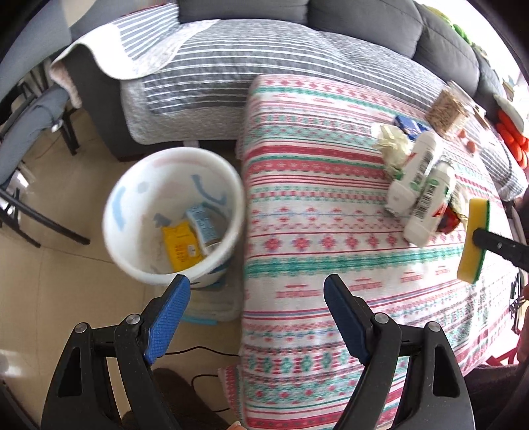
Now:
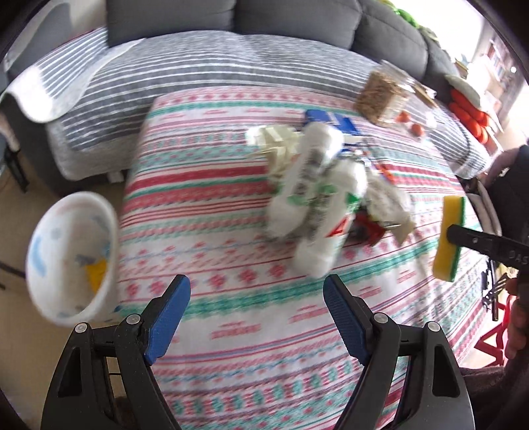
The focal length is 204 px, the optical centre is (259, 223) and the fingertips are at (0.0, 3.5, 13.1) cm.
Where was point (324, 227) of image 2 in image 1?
[431, 209]
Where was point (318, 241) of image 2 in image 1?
[426, 218]
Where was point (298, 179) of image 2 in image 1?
[417, 170]
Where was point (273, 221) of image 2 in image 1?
[394, 200]
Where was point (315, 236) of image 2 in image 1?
[425, 215]
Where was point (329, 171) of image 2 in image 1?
[433, 169]
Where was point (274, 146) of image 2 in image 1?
[390, 141]
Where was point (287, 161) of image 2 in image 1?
[401, 156]
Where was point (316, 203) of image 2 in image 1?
[425, 191]
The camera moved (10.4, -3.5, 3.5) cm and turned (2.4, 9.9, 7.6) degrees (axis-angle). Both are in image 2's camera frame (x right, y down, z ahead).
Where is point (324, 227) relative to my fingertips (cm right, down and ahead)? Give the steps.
Same point in image 1: (431, 209)
Lens distortion: too large to triangulate
Depth ≈ 16.5 cm
Right of the camera ≈ 5.5 cm
Down from the camera ≈ 0.3 cm
From the fingertips = (right, down, depth) − fingertips = (5.5, 0.3, 16.5) − (0.0, 3.5, 13.1) = (5.5, -3.2, 3.4) cm
Is that point where the fingertips would close? no
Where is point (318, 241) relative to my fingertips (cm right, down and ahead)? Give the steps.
Same point in image 1: (426, 218)
Lens distortion: too large to triangulate
Depth ≈ 16.7 cm
Right of the camera ≈ 5.0 cm
Down from the camera ≈ 1.5 cm
From the fingertips = (right, down, depth) − fingertips = (5.0, 1.5, 16.7) − (0.0, 3.5, 13.1) = (5.0, -2.0, 3.6) cm
Is that point where the fingertips would close? no
